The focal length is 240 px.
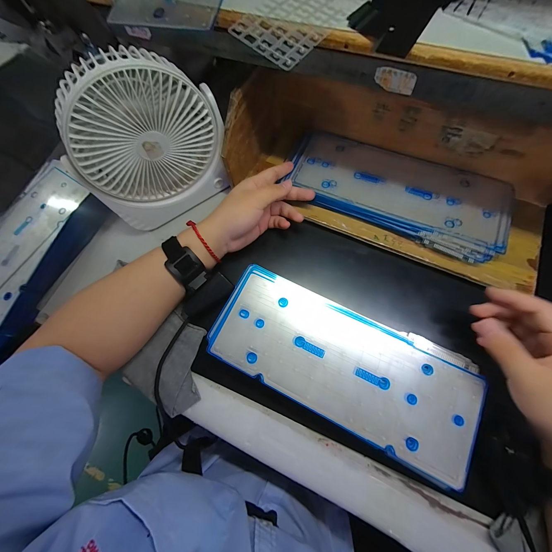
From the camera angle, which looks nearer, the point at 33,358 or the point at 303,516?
the point at 33,358

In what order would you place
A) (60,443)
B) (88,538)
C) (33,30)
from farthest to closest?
(33,30), (60,443), (88,538)

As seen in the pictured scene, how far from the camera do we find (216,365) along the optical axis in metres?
0.317

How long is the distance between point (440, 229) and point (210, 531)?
0.420 m

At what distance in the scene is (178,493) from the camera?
0.814ft

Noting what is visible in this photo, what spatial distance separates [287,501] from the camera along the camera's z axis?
13.30 inches

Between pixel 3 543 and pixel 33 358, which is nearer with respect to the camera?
pixel 3 543

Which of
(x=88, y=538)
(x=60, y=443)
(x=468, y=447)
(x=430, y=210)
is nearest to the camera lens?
(x=88, y=538)

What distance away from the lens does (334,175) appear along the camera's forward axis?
0.354 metres

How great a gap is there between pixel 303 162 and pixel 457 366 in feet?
1.081

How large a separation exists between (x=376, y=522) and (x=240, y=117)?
1.632 feet

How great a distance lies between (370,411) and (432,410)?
63 mm

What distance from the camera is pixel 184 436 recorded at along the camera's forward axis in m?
0.468

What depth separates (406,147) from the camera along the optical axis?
14.00 inches

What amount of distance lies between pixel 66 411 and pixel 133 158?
10.91 inches

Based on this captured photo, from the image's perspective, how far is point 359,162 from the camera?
1.180 feet

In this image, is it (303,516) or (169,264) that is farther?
(303,516)

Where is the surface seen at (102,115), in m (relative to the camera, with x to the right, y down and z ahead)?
(-0.176, -0.162, 0.242)

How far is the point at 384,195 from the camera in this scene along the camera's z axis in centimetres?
33.2

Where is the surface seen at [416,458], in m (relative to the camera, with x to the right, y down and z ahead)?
(0.136, 0.178, 0.233)

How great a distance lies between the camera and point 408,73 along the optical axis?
0.673ft

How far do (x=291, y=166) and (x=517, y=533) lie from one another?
1.582 ft

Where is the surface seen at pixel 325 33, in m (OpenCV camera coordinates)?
(0.042, -0.203, 0.200)
